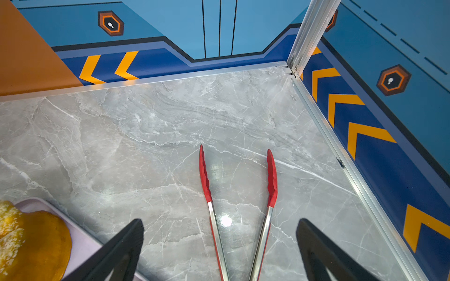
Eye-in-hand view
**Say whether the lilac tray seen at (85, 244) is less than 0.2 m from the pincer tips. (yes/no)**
No

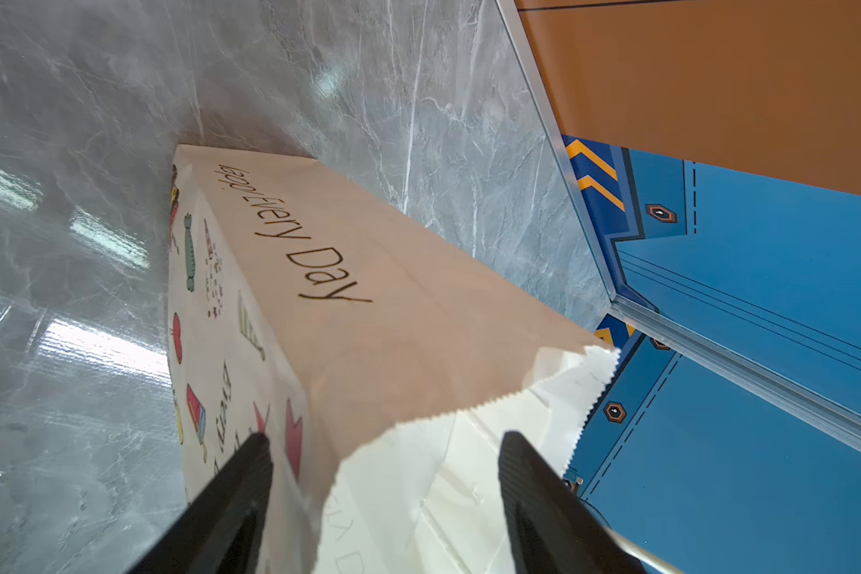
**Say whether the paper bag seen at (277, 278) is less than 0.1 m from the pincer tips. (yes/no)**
Yes

